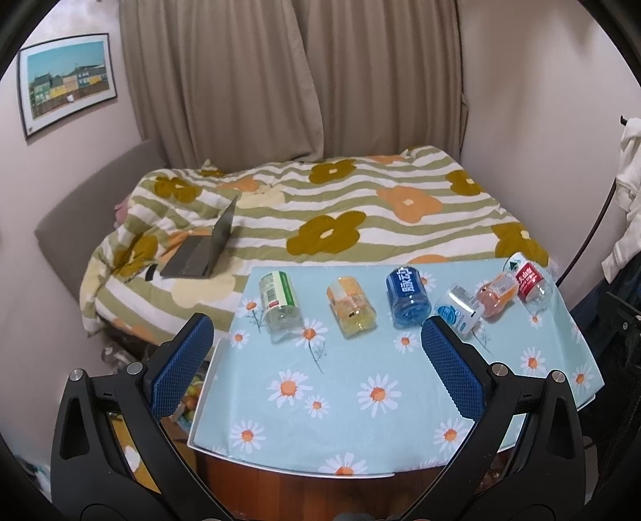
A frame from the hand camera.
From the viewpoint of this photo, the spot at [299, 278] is fifty centimetres away.
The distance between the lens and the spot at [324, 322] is forty-one centimetres.
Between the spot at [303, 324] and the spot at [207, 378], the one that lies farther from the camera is the spot at [303, 324].
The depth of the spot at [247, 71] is one hundred fifteen centimetres.
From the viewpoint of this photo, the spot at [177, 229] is one hundred centimetres away.
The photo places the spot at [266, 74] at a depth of one hundred fifteen centimetres.
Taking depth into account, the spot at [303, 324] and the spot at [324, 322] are four centimetres apart.
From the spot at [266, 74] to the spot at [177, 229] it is ninety-eight centimetres.
